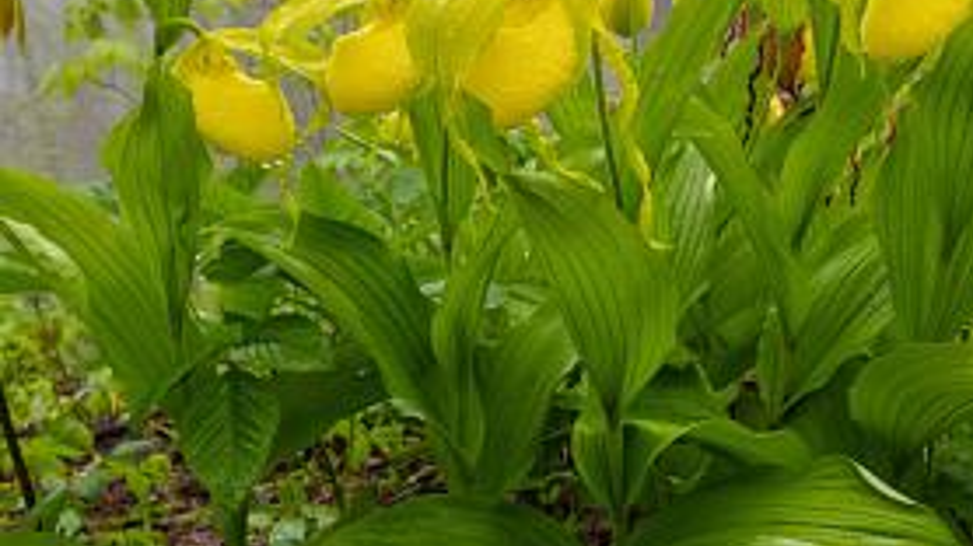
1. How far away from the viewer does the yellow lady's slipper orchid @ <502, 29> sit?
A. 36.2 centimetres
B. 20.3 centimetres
A.
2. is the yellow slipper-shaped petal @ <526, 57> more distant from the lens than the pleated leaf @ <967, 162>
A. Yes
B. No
B.
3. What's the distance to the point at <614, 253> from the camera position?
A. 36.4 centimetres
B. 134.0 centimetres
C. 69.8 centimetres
A.
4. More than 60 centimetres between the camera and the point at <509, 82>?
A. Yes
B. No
B.
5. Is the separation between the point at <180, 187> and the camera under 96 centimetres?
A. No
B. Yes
B.
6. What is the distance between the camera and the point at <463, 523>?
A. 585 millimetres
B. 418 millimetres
B.
